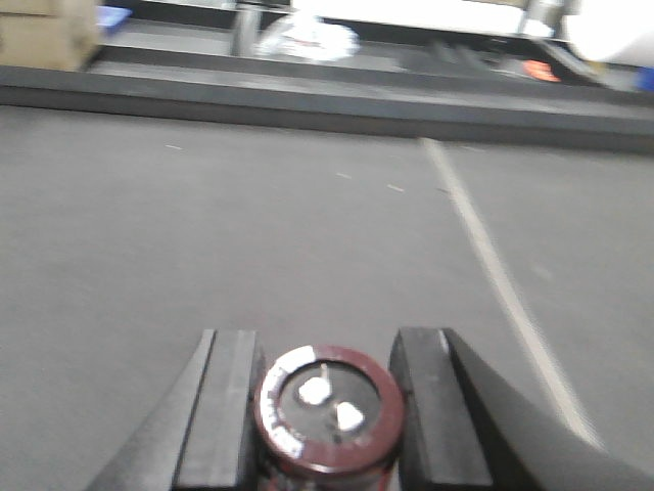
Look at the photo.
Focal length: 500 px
How long would a straight line from the dark grey counter seen at (x=205, y=225) to the raised dark ledge seen at (x=308, y=103) be in cm? -> 37.6 cm.
what is distance of the cylindrical capacitor seen at (x=329, y=408) to the camera
(in cm) -> 9.3 cm.
Camera-to-raised dark ledge seen at (x=308, y=103) range in cm? -> 97.6 cm.
the spot at pixel (x=324, y=31) vs the dark grey counter seen at (x=205, y=225), which is further away -> The spot at pixel (x=324, y=31).
depth check: the spot at pixel (x=27, y=316) beyond the spot at pixel (x=473, y=402)? Return a boolean. -> True
What's the camera's distance to the spot at pixel (x=411, y=408) in cm? -> 9.1 cm.
Which of these two is further from the camera: the spot at pixel (x=319, y=448), the spot at pixel (x=628, y=173)? -> The spot at pixel (x=628, y=173).
